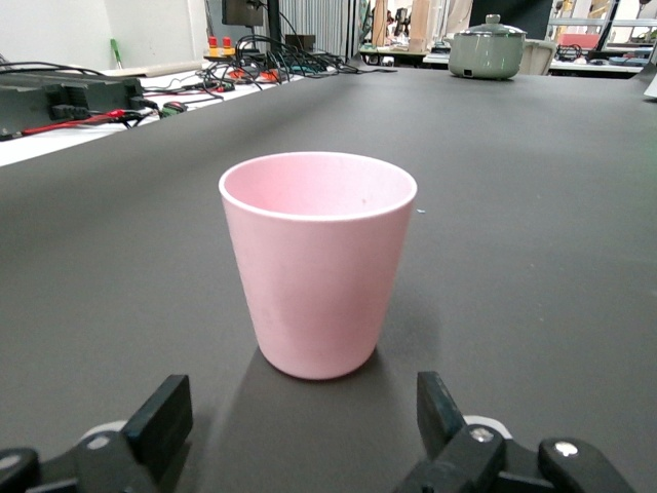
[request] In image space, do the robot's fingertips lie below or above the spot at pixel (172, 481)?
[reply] In the image, the robot's fingertips are above the spot at pixel (172, 481).
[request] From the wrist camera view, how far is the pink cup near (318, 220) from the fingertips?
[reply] The gap is 0.083 meters.
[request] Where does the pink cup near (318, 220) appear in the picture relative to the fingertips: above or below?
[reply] The pink cup near (318, 220) appears above the fingertips in the picture.
